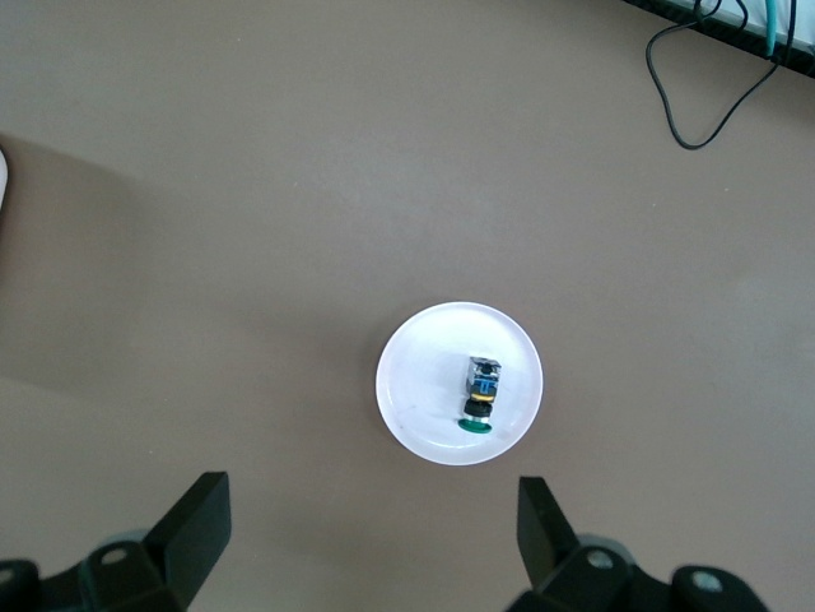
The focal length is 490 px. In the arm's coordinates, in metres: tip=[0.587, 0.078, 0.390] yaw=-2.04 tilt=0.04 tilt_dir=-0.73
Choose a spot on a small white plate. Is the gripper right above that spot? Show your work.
Small white plate: at (425, 357)
Where the gripper would land: (394, 335)
Offset right in the image ≈ 0.036 m
Offset up in the image ≈ -0.027 m
Image right, in the arm's axes = (cos(yaw), sin(yaw)) = (cos(-2.04), sin(-2.04)) = (-0.452, -0.892)
Image up, in the arm's axes = (-sin(yaw), cos(yaw)) = (0.892, -0.452)
Move = offset right · image right + offset up · image up = 0.036 · (-0.452, -0.892) + (-0.027) · (0.892, -0.452) = (-0.040, -0.020) m
Target = tip + move = (0.587, 0.078) + (-0.040, -0.020) = (0.547, 0.058) m
Length of the move = √((-0.040)² + (-0.020)²) = 0.045 m
Lined up (within 0.02 m)? 0.045 ≥ 0.02, so no
